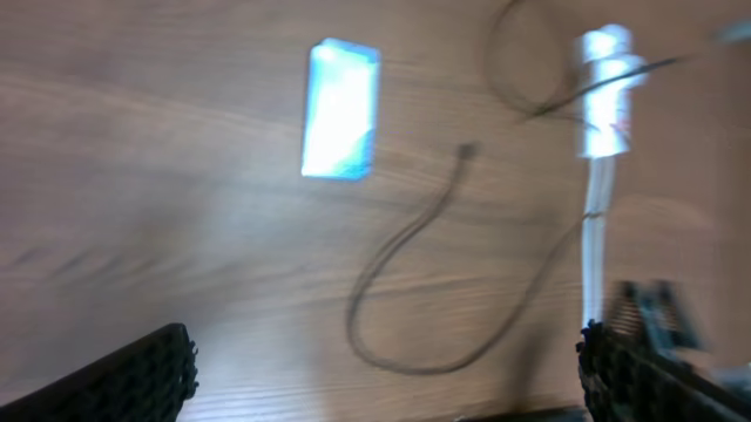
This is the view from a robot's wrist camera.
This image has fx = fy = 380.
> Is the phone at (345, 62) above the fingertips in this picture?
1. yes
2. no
1
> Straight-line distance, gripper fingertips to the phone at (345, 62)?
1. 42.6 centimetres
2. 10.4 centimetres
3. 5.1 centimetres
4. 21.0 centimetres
1
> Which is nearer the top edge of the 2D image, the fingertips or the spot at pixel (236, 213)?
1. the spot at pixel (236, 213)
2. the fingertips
1
